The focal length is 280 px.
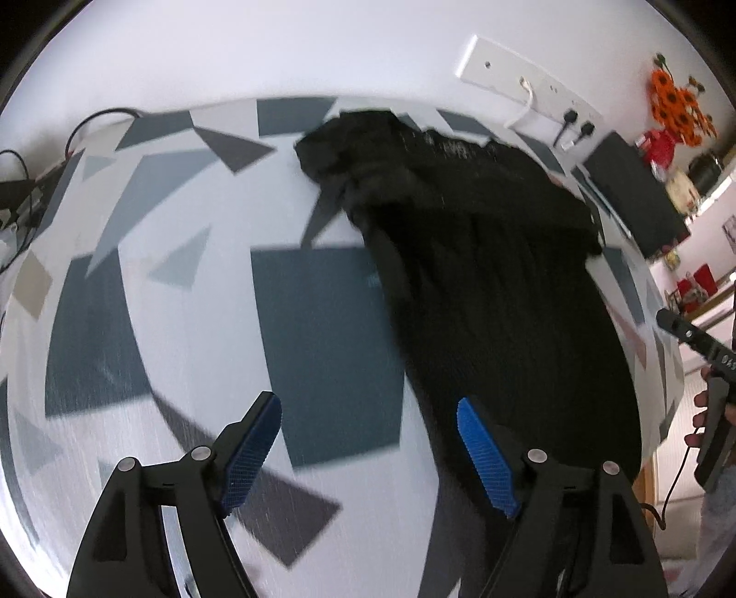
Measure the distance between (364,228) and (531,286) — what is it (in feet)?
0.49

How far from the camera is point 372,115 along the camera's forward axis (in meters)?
0.26

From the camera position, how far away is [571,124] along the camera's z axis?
417mm

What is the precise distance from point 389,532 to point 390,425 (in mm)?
66

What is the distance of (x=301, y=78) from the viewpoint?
0.955 feet

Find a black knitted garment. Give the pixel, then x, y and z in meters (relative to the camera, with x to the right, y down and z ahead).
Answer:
(488, 258), at (0.096, -0.047, 0.211)

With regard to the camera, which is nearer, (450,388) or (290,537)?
(290,537)

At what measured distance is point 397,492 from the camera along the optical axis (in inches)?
5.41

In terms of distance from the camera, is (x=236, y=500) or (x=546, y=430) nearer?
(x=236, y=500)

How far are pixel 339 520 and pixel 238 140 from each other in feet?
1.06

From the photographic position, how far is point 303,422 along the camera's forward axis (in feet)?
0.47

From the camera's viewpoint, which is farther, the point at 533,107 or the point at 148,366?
the point at 533,107

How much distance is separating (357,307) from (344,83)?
0.37m

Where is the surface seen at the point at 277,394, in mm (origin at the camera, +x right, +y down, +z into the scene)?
(-50, 43, 147)

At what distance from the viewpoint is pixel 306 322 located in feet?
0.55

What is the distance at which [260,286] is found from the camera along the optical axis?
0.17 meters

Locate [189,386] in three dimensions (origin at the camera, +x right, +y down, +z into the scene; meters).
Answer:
(-0.103, 0.040, 0.136)

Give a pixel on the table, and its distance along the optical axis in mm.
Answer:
(184, 295), 155 mm

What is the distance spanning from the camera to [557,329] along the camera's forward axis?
207mm
